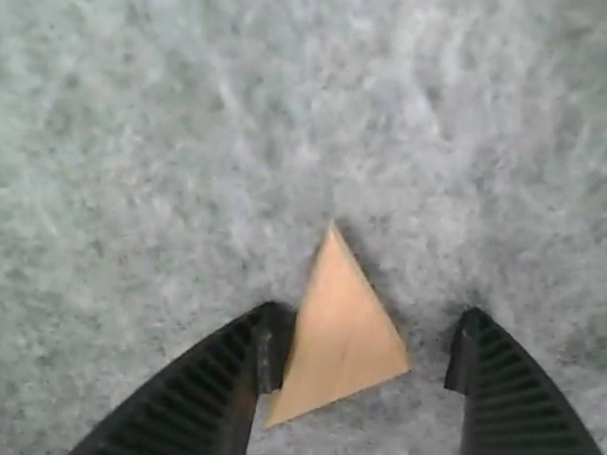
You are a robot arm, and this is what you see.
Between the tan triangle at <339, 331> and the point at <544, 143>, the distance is 2.1 inches.
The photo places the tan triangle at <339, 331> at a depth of 4.3 inches.
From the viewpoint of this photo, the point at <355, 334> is 4.3 inches away.
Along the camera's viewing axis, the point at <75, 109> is 3.8 inches out.
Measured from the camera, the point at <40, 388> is 4.8 inches away.
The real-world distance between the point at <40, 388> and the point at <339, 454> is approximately 2.7 inches.
